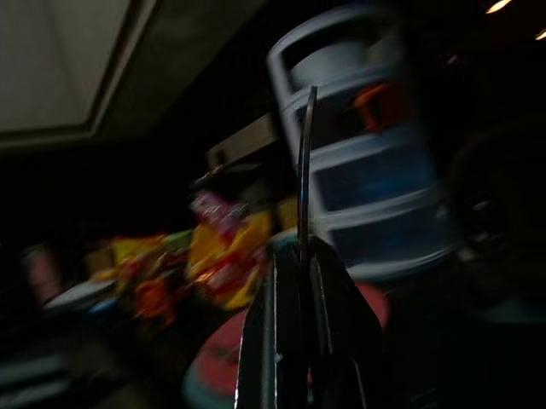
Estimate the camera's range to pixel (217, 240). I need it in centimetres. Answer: Approximately 64.1 cm.
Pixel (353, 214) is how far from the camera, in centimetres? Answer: Depth: 55.9 cm.
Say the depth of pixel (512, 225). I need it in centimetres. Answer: Depth: 31.8 cm.
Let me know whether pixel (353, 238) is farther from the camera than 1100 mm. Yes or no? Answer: No
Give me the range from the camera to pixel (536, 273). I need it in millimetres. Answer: It's roughly 301 mm from the lens.
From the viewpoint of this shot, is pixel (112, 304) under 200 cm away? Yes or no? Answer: Yes
